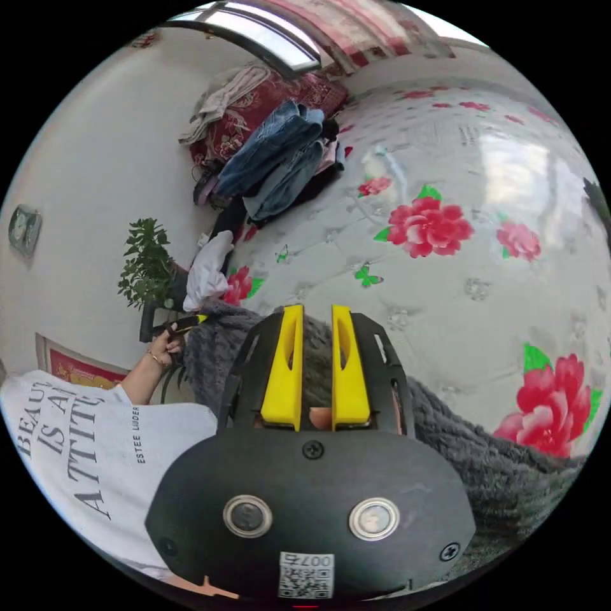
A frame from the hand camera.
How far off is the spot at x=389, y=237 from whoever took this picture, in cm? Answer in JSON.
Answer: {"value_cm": 31}
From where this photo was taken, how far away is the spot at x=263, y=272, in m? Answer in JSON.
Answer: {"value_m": 0.54}
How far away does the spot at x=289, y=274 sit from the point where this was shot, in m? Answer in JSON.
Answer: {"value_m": 0.46}
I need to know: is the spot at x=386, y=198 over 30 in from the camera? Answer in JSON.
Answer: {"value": false}
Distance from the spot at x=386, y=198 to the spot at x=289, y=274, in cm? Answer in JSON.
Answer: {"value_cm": 30}
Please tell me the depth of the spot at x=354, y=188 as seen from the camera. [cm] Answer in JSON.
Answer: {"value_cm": 42}
